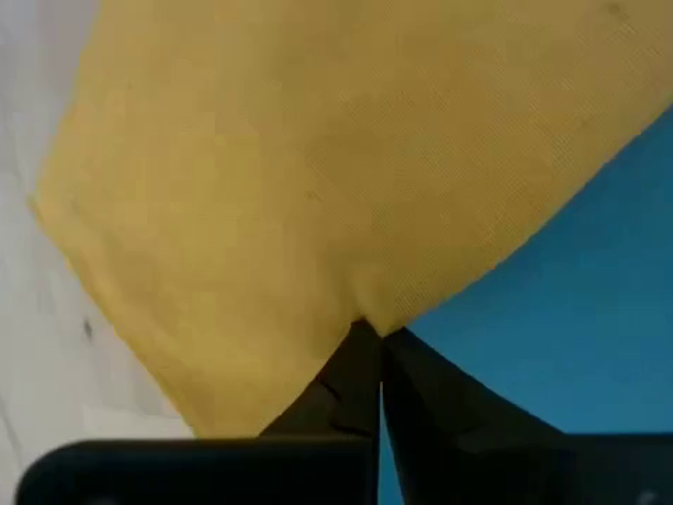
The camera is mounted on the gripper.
Prompt: Of the tray at (x=663, y=309) and pixel (x=0, y=463), which has the smaller depth? Answer in a sentence.
Response: Of pixel (x=0, y=463) and the tray at (x=663, y=309), the one nearer the lens is the tray at (x=663, y=309).

Prompt: Of pixel (x=258, y=157) and pixel (x=499, y=438), which has the smaller depth? Answer in a sentence.
Response: Of pixel (x=499, y=438) and pixel (x=258, y=157), the one nearer the lens is pixel (x=499, y=438).

Prompt: Of pixel (x=553, y=41) and pixel (x=296, y=110), which has the smaller depth? Answer in a sentence.
Response: Of pixel (x=296, y=110) and pixel (x=553, y=41), the one nearer the lens is pixel (x=553, y=41).

Prompt: Judge whether pixel (x=644, y=338) lies more than 6 in away from the camera.
Response: no

Prompt: what is distance of pixel (x=267, y=170) to the camera
(Unit: inches) Round it. Answer in a sentence.
Response: Pixel (x=267, y=170) lies at roughly 5 in from the camera.

